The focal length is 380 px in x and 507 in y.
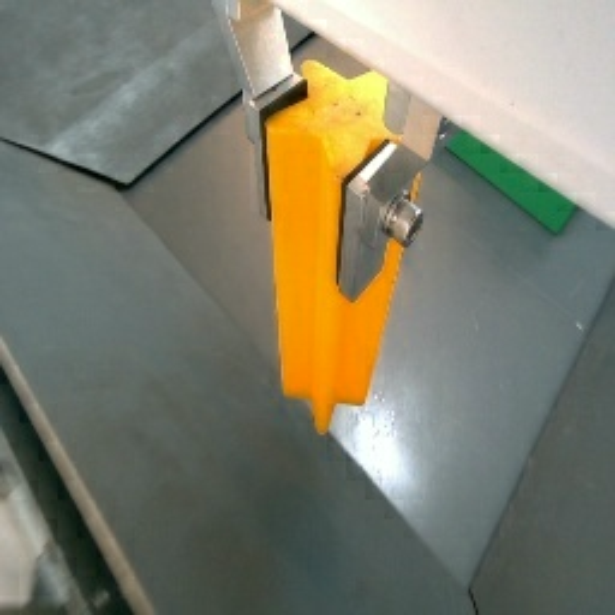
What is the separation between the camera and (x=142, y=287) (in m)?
0.355

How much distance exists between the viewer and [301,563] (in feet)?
0.759

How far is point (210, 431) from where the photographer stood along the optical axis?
0.888ft

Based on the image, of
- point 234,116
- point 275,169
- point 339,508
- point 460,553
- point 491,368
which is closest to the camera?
point 275,169

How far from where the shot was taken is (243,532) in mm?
227

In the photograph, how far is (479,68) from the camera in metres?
0.062

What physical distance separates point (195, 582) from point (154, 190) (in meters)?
0.393

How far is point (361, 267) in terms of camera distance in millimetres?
126

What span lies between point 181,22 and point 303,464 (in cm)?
47.4

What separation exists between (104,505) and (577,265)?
0.488 meters

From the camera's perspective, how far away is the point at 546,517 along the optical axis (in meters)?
0.292

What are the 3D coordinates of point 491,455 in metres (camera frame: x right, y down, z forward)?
(0.175, 0.102, 0.342)

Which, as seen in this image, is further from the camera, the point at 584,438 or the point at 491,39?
the point at 584,438

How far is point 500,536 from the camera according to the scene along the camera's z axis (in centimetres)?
30.5

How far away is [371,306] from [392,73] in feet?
0.321

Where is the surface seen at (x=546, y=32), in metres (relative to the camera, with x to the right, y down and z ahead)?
(0.037, -0.031, 0.056)

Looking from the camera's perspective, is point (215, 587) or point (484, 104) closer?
point (484, 104)

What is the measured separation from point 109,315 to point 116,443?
0.105m

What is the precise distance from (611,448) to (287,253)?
0.308 meters

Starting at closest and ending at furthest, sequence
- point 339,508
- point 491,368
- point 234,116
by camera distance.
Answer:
point 339,508 → point 491,368 → point 234,116

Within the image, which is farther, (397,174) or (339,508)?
(339,508)

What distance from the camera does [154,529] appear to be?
0.200 m

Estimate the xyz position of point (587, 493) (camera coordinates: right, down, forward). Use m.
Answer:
(0.219, 0.107, 0.284)
